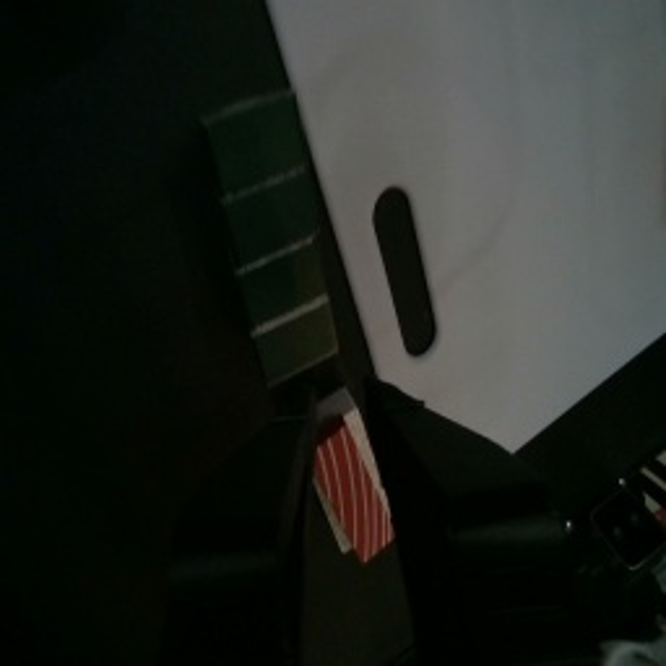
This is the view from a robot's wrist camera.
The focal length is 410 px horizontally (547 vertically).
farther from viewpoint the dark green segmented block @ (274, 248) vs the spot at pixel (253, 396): the spot at pixel (253, 396)
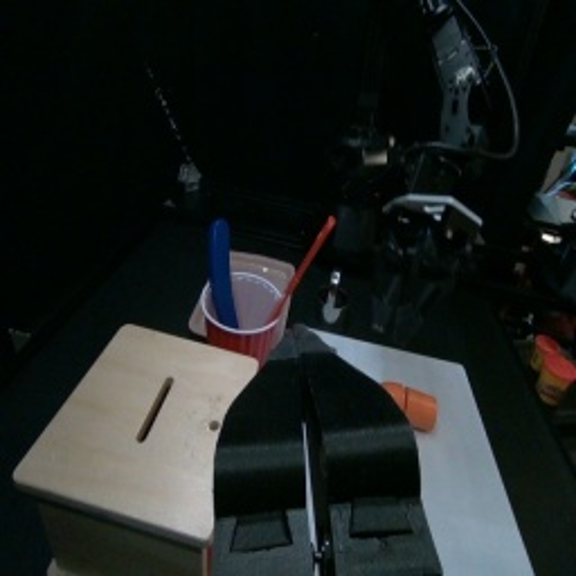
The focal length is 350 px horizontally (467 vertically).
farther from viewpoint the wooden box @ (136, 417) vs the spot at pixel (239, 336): the spot at pixel (239, 336)
